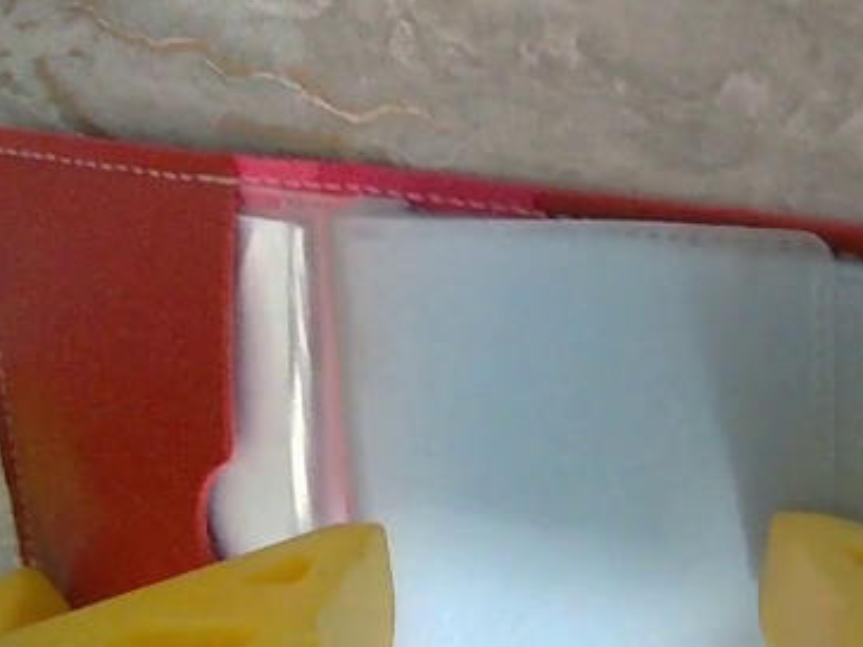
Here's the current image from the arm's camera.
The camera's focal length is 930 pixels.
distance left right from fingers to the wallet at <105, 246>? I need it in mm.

Left: 65 millimetres.

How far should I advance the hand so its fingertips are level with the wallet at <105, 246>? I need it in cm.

4.5 centimetres.

